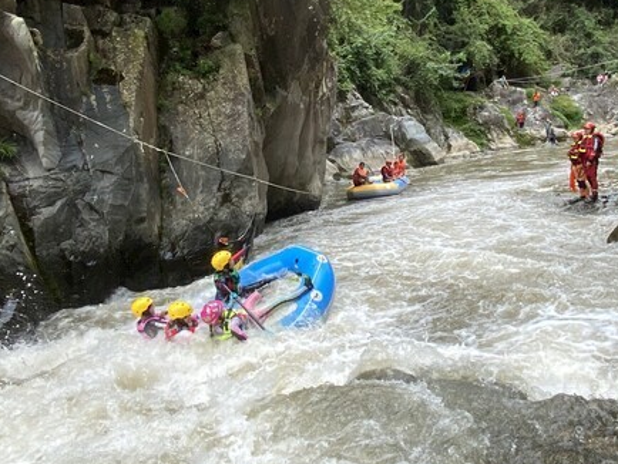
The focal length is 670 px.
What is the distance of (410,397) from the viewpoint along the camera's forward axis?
187 inches

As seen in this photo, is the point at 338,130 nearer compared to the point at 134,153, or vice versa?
the point at 134,153

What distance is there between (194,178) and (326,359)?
160 inches

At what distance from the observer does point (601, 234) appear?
9352mm

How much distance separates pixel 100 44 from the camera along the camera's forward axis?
8622 millimetres

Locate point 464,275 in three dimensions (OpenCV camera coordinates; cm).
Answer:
(196, 54, 816)

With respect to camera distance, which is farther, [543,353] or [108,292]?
[108,292]

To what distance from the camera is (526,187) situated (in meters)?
14.2

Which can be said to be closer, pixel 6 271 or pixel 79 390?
pixel 79 390

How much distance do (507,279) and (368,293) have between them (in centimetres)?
166

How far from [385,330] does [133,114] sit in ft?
13.3

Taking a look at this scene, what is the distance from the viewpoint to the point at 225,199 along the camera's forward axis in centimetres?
939

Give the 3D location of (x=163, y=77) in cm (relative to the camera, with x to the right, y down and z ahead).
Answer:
(-189, -205, 936)

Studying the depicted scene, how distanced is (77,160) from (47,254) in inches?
43.0

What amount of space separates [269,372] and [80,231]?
3.20 metres

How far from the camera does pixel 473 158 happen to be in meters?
21.4

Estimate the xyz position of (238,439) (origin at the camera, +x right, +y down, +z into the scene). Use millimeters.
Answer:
(-453, 1403, 4584)

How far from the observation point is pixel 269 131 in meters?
11.7

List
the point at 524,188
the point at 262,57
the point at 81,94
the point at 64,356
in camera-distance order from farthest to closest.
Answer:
the point at 524,188
the point at 262,57
the point at 81,94
the point at 64,356

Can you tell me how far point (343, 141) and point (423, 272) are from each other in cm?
1111

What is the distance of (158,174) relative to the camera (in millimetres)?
8765

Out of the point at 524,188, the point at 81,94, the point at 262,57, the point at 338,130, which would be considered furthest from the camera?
the point at 338,130

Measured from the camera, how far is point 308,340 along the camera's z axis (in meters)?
6.47
